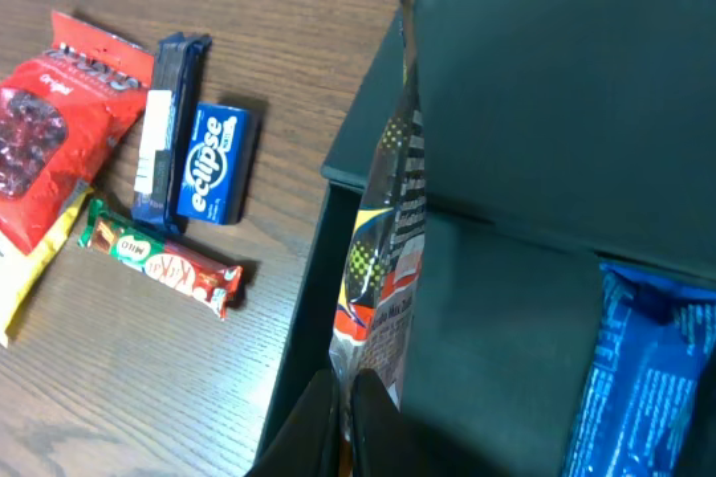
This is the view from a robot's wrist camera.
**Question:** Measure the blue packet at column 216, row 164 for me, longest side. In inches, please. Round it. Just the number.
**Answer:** 3

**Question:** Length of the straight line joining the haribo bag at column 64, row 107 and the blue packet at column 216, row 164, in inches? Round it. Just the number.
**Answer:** 5

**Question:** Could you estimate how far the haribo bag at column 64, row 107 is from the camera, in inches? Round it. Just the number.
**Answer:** 12

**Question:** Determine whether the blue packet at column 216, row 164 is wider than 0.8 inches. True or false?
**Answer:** true

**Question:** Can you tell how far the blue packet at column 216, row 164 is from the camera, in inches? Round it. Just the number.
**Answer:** 11

